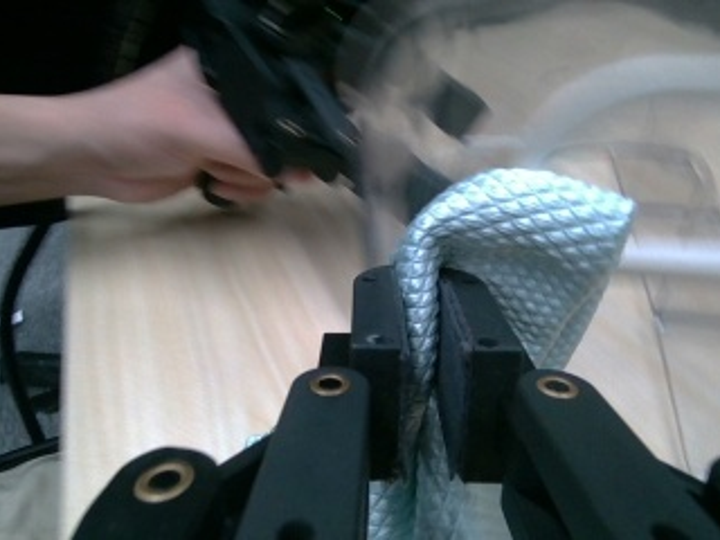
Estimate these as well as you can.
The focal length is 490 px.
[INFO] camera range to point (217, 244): 27.3 centimeters.
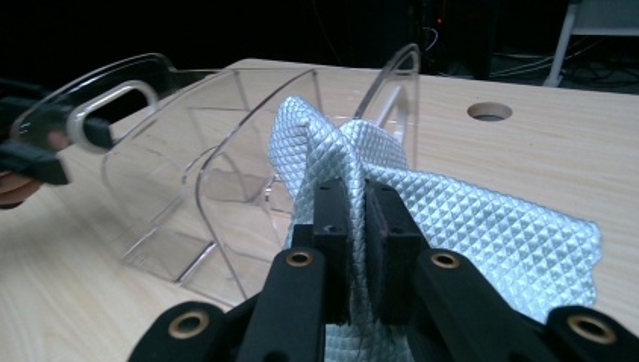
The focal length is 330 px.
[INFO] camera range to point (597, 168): 29.2 centimeters.
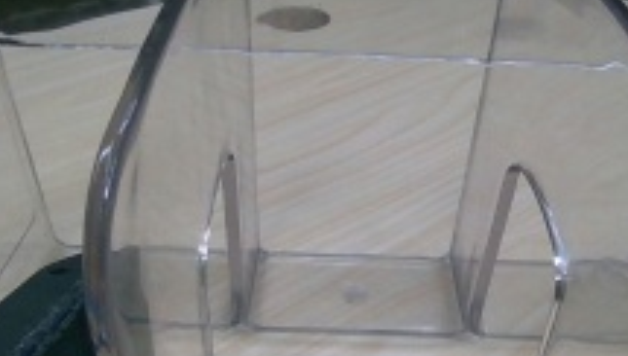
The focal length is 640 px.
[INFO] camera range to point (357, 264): 24.9 centimeters.
